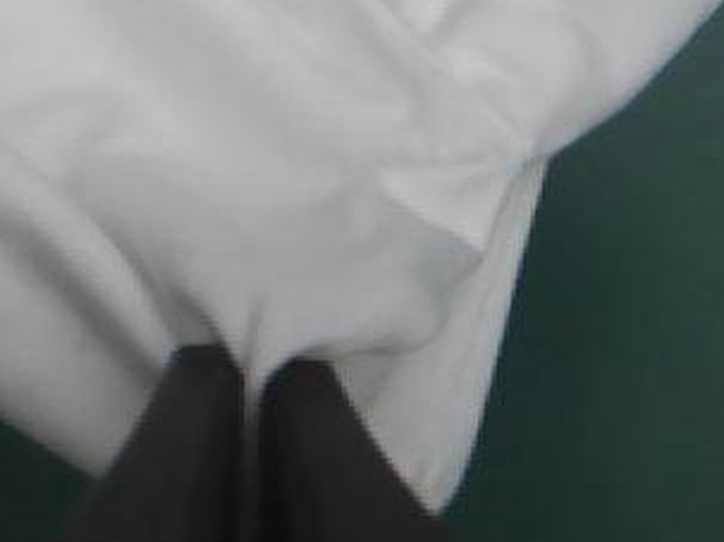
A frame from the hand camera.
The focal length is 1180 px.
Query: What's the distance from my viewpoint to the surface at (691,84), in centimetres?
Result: 24
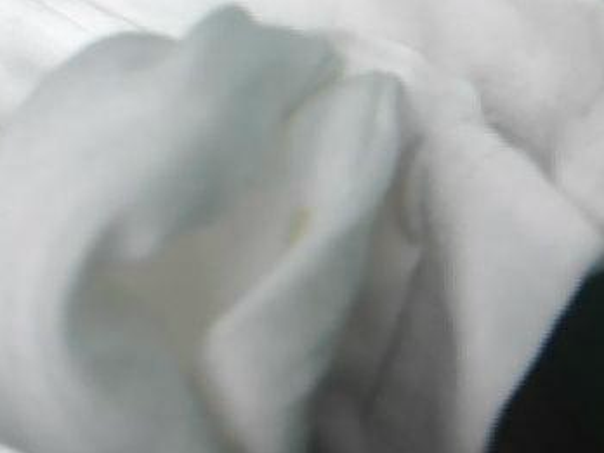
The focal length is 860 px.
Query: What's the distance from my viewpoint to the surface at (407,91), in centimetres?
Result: 10
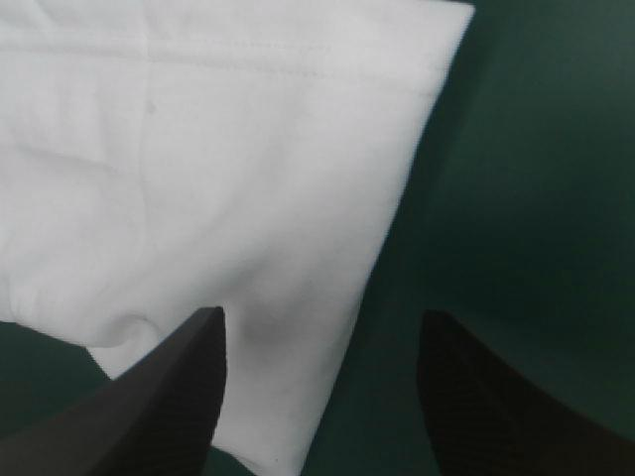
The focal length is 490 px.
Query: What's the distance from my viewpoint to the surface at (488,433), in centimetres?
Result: 8
